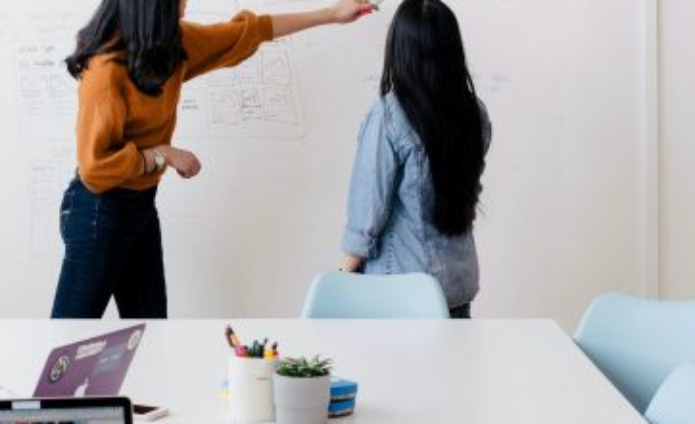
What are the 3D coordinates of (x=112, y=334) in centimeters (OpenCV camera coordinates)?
(-43, 23, 296)

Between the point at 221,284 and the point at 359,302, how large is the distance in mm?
1054

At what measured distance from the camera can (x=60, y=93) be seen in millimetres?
5077

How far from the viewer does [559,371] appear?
3.54m

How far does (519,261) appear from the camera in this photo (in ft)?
17.0

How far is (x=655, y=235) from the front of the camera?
517cm

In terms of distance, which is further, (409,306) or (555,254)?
(555,254)

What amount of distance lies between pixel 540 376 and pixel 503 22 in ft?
6.17

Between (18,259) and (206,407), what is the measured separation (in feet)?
6.99

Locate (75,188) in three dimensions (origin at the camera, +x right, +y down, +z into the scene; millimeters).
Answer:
(-761, -64, 4497)

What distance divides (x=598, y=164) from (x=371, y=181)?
110 cm

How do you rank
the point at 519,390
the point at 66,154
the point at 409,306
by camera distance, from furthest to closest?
the point at 66,154
the point at 409,306
the point at 519,390

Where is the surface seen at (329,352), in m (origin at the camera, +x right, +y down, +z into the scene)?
(-0.04, 0.31, 3.62)

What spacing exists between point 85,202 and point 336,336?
103cm

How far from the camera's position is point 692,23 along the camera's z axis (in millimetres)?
5143

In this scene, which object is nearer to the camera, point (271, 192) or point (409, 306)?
point (409, 306)

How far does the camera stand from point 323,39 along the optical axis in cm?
508

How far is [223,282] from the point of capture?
5.15 m

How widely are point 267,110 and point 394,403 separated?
203 centimetres

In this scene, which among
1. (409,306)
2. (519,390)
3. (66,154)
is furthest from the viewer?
(66,154)

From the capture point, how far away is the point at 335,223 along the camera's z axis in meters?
5.14

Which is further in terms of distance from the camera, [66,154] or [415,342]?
[66,154]

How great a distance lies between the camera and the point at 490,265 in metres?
5.18
